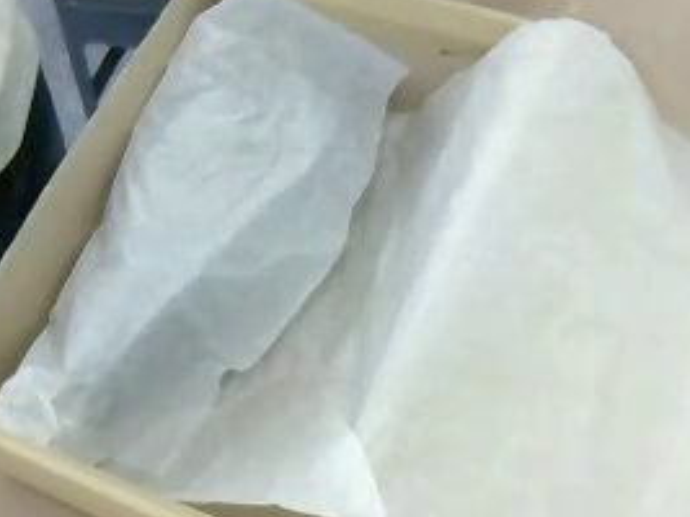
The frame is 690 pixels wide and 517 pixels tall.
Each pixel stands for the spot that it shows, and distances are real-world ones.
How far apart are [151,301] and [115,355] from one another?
0.032 m

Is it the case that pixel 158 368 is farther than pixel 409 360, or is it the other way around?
pixel 158 368

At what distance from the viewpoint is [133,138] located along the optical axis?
54.4cm

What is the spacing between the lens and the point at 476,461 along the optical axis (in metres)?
0.421

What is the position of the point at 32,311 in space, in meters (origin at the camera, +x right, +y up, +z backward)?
(-0.173, -0.028, -0.502)

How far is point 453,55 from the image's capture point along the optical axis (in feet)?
1.848

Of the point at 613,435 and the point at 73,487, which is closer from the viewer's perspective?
the point at 73,487

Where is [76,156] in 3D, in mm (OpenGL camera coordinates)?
(-147, 58, -504)

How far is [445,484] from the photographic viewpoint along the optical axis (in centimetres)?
41.0

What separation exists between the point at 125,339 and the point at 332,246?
5.37 inches

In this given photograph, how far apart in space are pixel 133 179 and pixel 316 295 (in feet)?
0.418

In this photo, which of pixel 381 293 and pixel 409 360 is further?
pixel 381 293

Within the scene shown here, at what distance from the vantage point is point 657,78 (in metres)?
0.623

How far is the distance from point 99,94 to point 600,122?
1.297 meters

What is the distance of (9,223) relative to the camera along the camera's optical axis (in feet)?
2.641

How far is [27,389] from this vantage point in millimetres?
438

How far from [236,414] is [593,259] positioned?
0.693ft

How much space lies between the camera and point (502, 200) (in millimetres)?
464

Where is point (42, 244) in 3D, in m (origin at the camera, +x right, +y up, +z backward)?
(-0.164, 0.010, -0.494)

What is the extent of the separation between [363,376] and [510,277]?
0.300ft

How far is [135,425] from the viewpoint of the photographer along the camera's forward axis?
47.8cm
